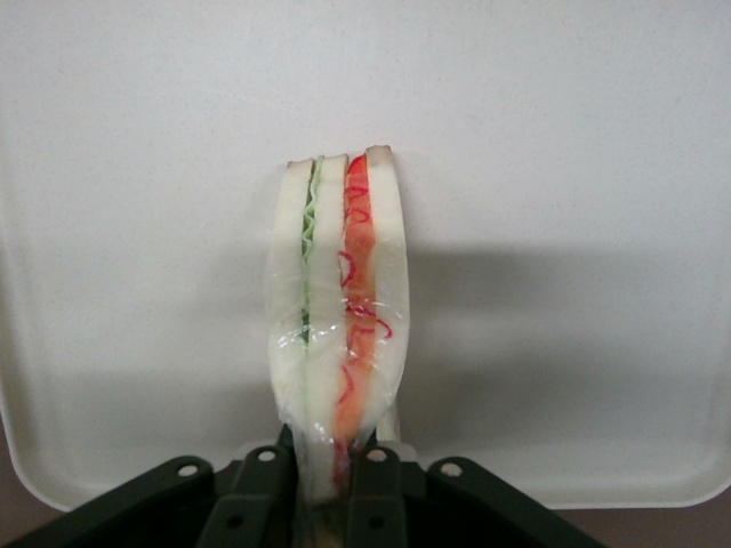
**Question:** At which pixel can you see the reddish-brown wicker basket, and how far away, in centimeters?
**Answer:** This photo doesn't show any reddish-brown wicker basket.

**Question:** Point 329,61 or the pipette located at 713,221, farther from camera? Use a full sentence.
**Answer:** I can't tell, because I don't see any pipette.

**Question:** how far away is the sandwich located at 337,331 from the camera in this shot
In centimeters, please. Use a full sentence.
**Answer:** The picture puts the sandwich located at 337,331 at a depth of 14.4 centimetres.

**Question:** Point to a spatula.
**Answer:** I don't see a spatula.

